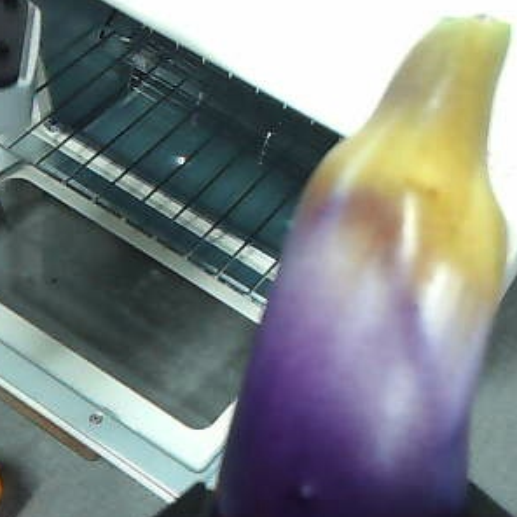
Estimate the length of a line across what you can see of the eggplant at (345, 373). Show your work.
True size ≈ 2.7 cm
Opposite edges: (249, 361), (476, 390)
Size in the image = √((476 − 249)² + (390 − 361)²) = 229 px
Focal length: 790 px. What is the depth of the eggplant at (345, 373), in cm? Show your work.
Depth = focal length × true size / size in the image = 790 × 2.7 / 229 = 9.3 cm
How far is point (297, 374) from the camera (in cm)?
8.7
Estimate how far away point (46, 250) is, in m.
0.551
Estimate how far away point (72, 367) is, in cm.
44.4
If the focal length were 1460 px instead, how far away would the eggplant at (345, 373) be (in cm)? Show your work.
Depth = focal length × true size / size in the image = 1460 × 2.7 / 229 = 17.2 cm
